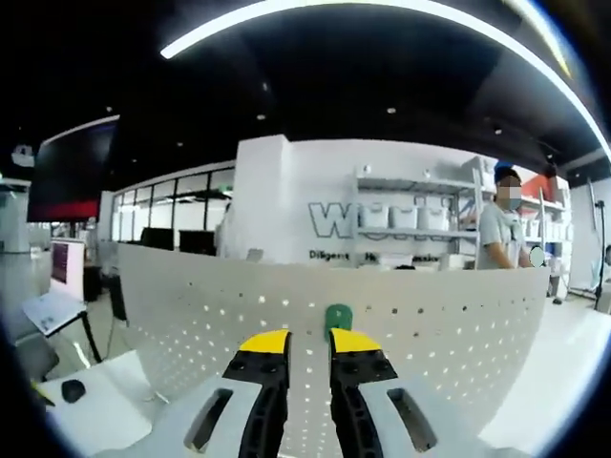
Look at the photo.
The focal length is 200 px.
> how far away is the green hook at (338,317) from the camera in this shot
a: 1.1ft b: 0.4ft c: 0.8ft d: 0.6ft
d
> Depth reading at the spot at pixel (408,79)?
a: 9.3ft b: 6.4ft c: 4.4ft d: 3.1ft
c
> Which is the more distant of the spot at pixel (250,196) and the spot at pixel (408,353)?
a: the spot at pixel (250,196) b: the spot at pixel (408,353)
a
> Can you tell how much farther the camera is from the spot at pixel (182,185) than from the spot at pixel (232,284)?
a: 8.0ft b: 17.4ft c: 25.7ft d: 11.8ft
d
> Do you think the spot at pixel (160,219) or the spot at pixel (360,214) is closer to the camera?
a: the spot at pixel (360,214) b: the spot at pixel (160,219)
a
> What's the 3D distance the spot at pixel (408,353) to the green hook at (338,317)?
a: 0.8ft b: 1.5ft c: 0.3ft d: 0.5ft
c
> The spot at pixel (360,214) from the spot at pixel (250,196), distance?
a: 1.1ft b: 4.9ft c: 1.8ft d: 3.0ft
b
> I need the actual distance from the spot at pixel (160,219) to the spot at pixel (408,79), not the on-screen one.
a: 155.9ft b: 36.3ft c: 17.5ft d: 75.2ft
c
